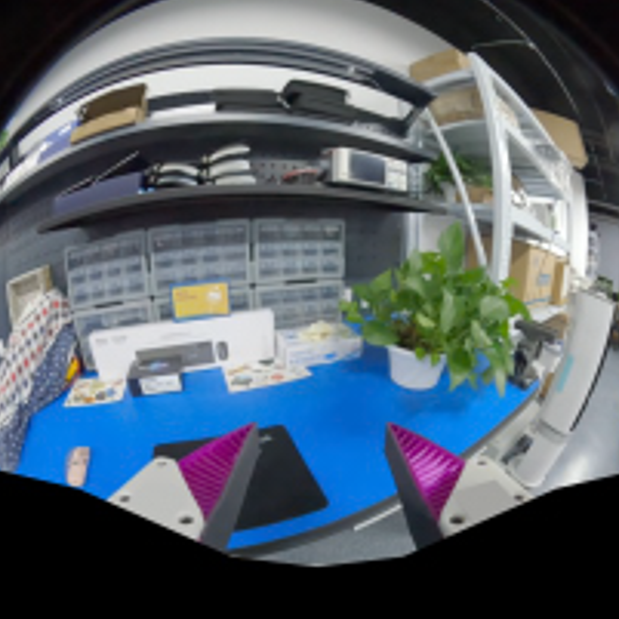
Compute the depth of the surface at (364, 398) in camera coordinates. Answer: 0.572 m
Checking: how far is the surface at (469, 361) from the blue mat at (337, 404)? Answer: 0.288 m
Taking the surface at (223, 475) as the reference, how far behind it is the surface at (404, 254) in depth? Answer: 1.010 m
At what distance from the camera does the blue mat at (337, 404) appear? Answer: 0.551 m
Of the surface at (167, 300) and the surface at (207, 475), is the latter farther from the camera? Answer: no
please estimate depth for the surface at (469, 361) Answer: 0.407 m
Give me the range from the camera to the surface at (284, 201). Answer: 0.870 m
